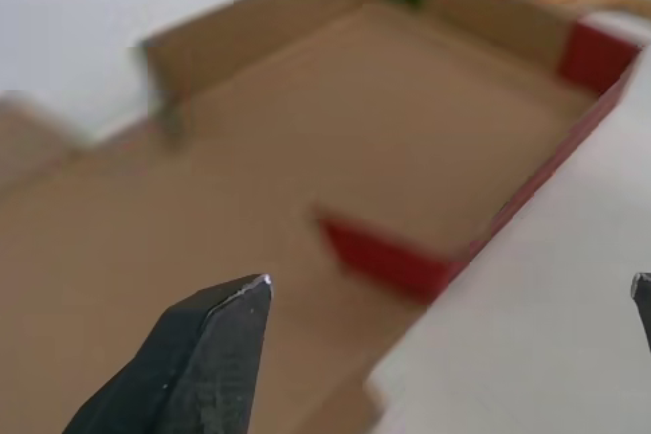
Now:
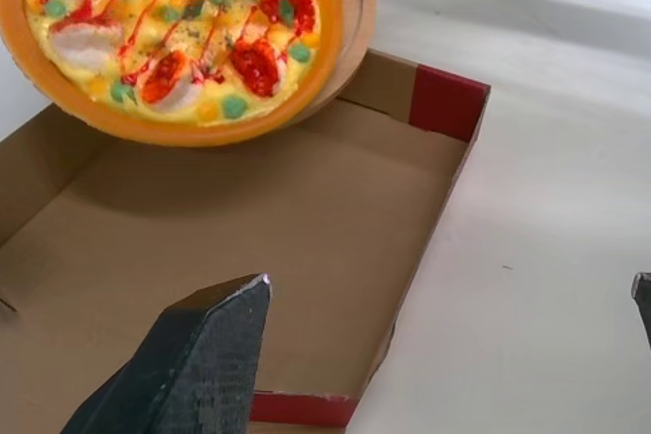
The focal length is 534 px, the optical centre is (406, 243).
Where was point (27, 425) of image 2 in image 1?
[184, 211]
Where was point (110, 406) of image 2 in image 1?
on the gripper
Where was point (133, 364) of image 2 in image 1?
on the gripper
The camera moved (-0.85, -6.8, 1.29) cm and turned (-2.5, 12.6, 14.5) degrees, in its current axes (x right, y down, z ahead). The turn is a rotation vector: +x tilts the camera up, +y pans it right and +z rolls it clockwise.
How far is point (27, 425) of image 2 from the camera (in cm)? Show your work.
Match in image 1: (184, 211)
Lens distortion: small
With the camera's turn undone = (184, 211) rotated by (2.5, -12.6, -14.5) degrees = (26, 262)
Disparity in y = 262 − 425 = -163 px
Pixels from centre = 262 − 243 = 19 px
Depth = (focal length × move down − pixels from centre × move ahead) ÷ disparity = (534 × (-6.8) − 19 × 1.29) ÷ (-163) = (-3631.2 − 24.51) ÷ (-163) = -3655.71 ÷ (-163) = 22.4 cm
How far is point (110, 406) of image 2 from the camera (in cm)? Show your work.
Match in image 1: it moves with the camera, so can't triangulate
Estimated depth ≈ 6.0 cm
